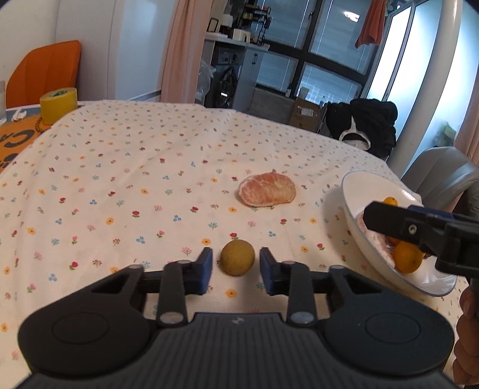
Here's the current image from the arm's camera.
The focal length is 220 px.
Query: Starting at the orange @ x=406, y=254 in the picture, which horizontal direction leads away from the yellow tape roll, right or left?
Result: Right.
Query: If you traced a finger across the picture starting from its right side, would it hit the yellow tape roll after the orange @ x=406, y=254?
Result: Yes.
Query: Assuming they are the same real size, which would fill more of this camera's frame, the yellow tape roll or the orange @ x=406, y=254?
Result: The orange.
